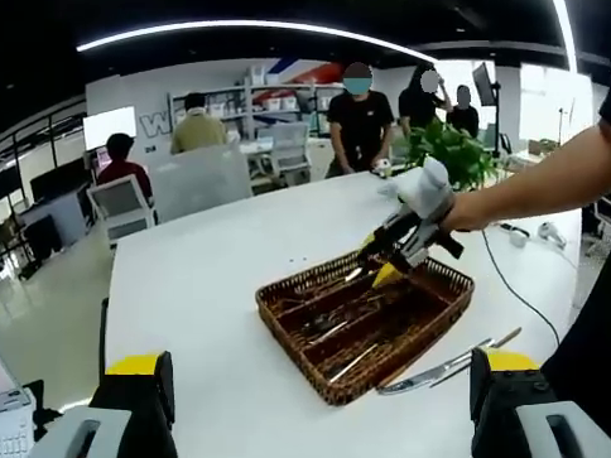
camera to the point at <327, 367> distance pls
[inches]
14.0 inches
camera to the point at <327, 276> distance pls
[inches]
21.7 inches
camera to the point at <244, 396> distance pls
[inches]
12.4 inches
